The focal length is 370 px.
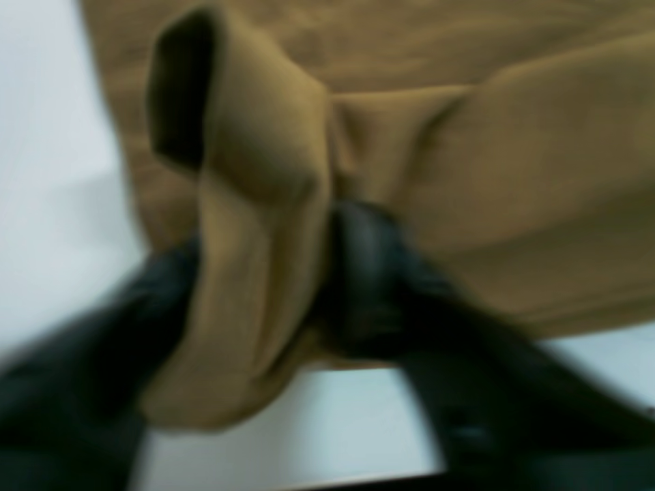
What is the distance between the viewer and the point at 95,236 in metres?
0.121

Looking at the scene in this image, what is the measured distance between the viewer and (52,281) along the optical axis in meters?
0.124

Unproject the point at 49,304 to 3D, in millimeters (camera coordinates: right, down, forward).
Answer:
(-100, 21, 125)

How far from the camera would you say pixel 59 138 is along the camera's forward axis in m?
0.120

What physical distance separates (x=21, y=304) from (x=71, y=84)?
0.265 ft

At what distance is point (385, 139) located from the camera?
0.123m

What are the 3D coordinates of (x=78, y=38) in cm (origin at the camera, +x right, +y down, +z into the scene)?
(-8.4, -7.0, 11.8)

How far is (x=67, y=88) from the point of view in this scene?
4.67 inches

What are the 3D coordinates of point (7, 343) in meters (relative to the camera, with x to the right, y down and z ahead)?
(-0.119, 0.036, 0.127)

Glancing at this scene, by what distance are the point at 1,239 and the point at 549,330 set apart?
0.634 feet

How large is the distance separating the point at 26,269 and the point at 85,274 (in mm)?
25

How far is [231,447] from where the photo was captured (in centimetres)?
12.5

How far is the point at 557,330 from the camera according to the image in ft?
0.413

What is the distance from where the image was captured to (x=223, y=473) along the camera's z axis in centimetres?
12.7

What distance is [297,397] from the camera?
0.402 feet

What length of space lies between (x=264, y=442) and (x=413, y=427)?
0.164 feet

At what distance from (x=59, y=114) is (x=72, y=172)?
0.020m

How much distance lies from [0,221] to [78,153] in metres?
0.041
